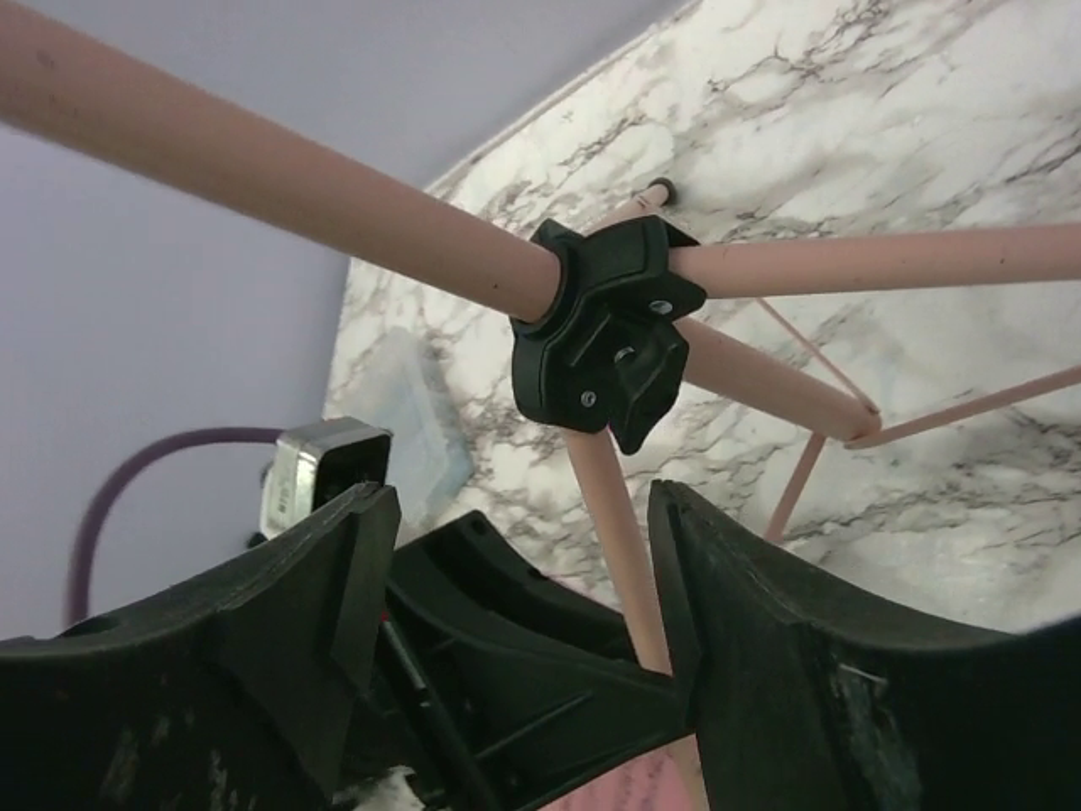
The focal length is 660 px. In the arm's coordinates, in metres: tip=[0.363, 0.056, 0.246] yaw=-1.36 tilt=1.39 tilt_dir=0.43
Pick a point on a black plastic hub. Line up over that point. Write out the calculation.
Black plastic hub: at (602, 332)
Going straight down, the gripper lands at: (938, 589)
Gap right in the picture ≈ 0.017 m (as if seen from straight overhead; perspective puts the point's pixel left of the landing spot)
Gap up in the picture ≈ 0.039 m
Picture right, in the arm's axes = (cos(yaw), sin(yaw)) = (cos(-1.36), sin(-1.36)) = (0.209, -0.978)
Picture up, in the arm's axes = (-sin(yaw), cos(yaw)) = (0.978, 0.209)
Move = gap right * picture right + gap up * picture up = 0.017 * (0.209, -0.978) + 0.039 * (0.978, 0.209) = (0.042, -0.008) m
New position = tip + move = (0.363, 0.056) + (0.042, -0.008) = (0.405, 0.048) m
Length of the move = sqrt(0.042^2 + (-0.008)^2) = 0.043 m
Lined up before the move (within 0.02 m)? 0.043 >= 0.02, so no
